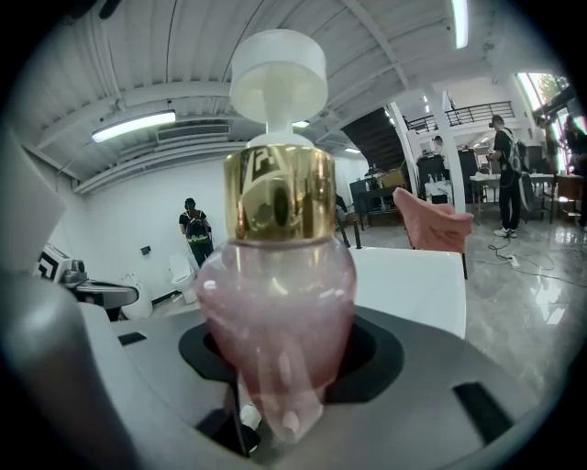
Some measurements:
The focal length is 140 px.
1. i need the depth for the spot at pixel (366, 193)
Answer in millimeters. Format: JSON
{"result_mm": 2923}
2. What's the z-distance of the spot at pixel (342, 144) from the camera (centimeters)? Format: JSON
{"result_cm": 436.2}
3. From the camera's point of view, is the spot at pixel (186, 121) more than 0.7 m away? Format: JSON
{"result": true}
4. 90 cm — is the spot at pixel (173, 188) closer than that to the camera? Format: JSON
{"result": false}
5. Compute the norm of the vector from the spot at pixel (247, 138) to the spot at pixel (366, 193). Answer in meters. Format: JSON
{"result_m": 3.168}
